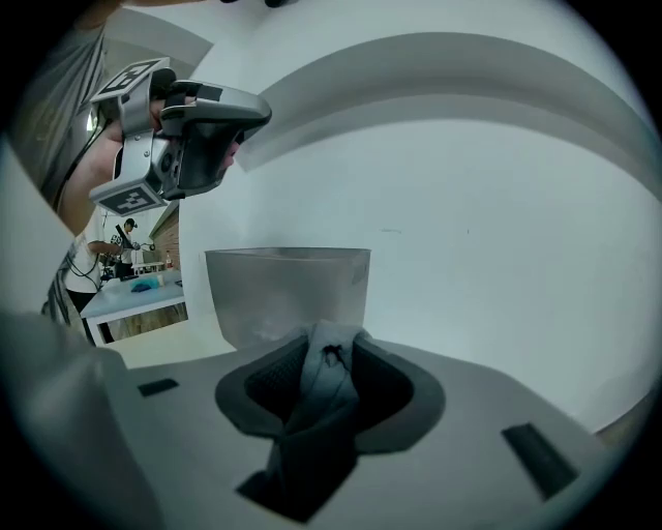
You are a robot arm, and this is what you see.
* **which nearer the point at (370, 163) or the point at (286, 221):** The point at (370, 163).
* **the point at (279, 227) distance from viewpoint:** 50.8 cm.
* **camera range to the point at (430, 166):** 28.8 cm.
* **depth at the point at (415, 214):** 32.1 cm.
